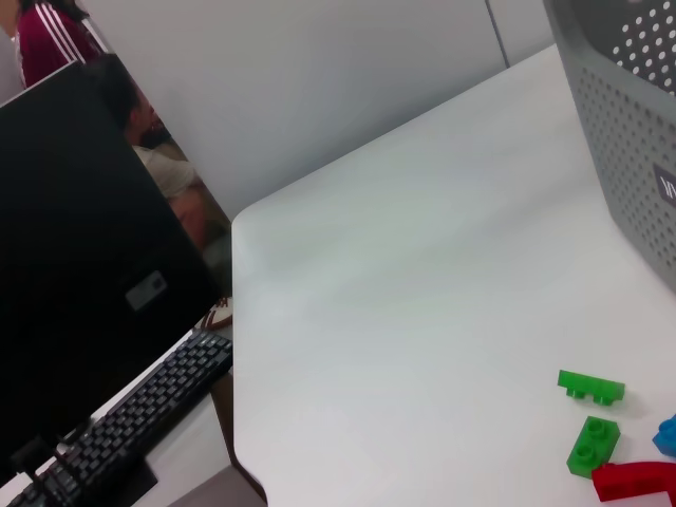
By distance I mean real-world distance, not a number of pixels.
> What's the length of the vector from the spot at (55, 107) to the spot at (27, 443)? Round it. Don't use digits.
Thirty-eight centimetres
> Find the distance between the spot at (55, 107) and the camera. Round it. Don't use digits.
Sixty-five centimetres
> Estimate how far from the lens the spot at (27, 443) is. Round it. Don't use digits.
Seventy-four centimetres
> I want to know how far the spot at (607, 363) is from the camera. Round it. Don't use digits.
Thirty-seven centimetres
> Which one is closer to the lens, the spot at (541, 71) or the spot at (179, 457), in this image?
The spot at (541, 71)
